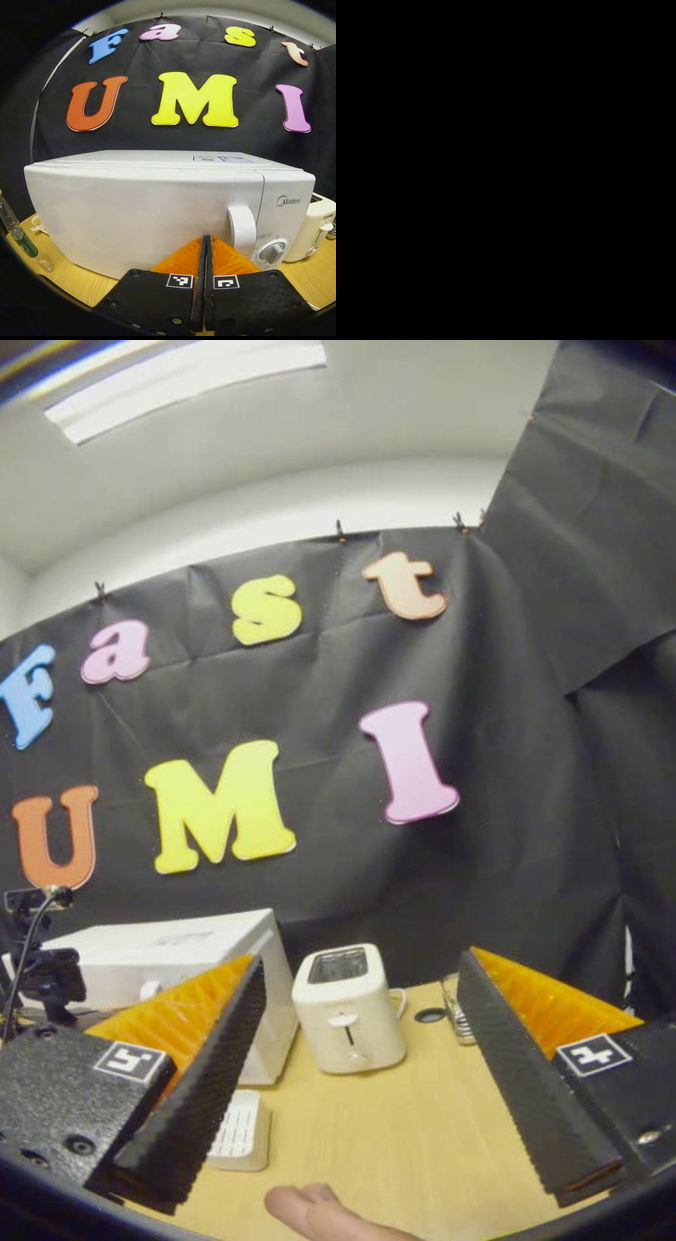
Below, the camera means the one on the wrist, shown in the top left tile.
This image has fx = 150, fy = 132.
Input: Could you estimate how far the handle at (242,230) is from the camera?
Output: ~10.1 cm
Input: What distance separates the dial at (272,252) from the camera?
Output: ~11.6 cm
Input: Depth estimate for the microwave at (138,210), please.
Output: ~12.9 cm
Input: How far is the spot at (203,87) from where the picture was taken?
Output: ~51.3 cm
